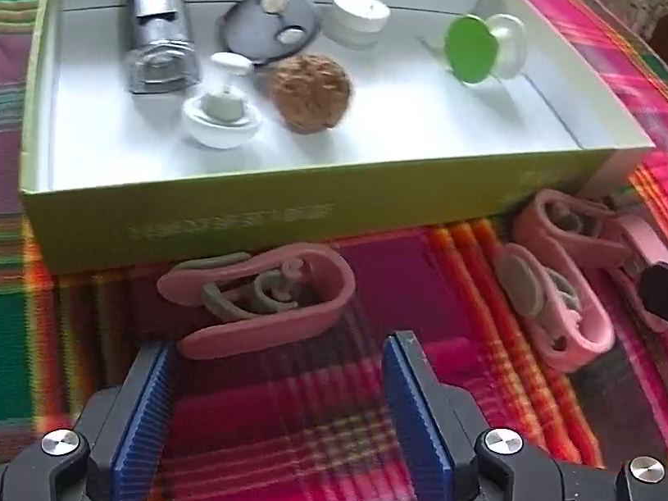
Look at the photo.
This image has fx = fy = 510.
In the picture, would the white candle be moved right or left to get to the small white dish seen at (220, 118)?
left
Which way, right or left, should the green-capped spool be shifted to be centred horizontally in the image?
left
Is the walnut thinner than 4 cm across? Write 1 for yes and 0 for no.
1
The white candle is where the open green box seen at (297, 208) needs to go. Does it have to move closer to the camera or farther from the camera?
farther
